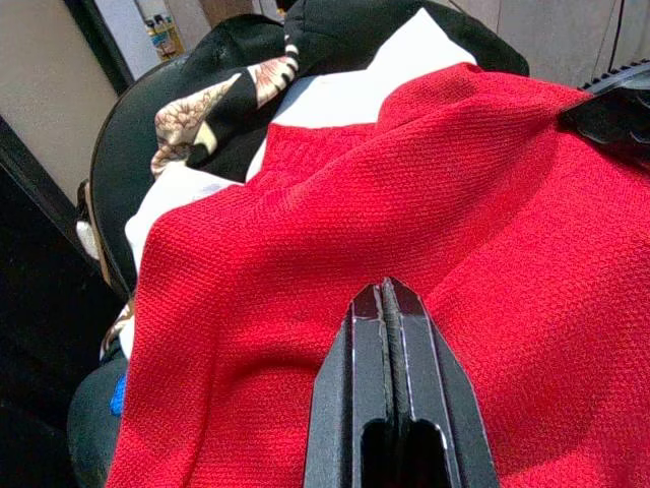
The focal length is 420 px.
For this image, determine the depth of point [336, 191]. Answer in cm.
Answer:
11.9
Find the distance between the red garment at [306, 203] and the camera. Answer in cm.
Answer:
11.9
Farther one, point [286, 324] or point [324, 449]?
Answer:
point [286, 324]
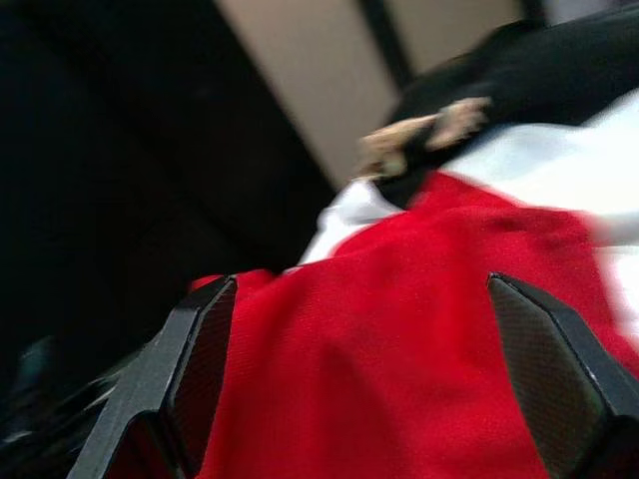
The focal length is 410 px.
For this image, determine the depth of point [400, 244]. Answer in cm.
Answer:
16.0
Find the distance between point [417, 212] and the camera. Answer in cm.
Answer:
25.1
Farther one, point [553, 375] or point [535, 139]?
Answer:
point [535, 139]
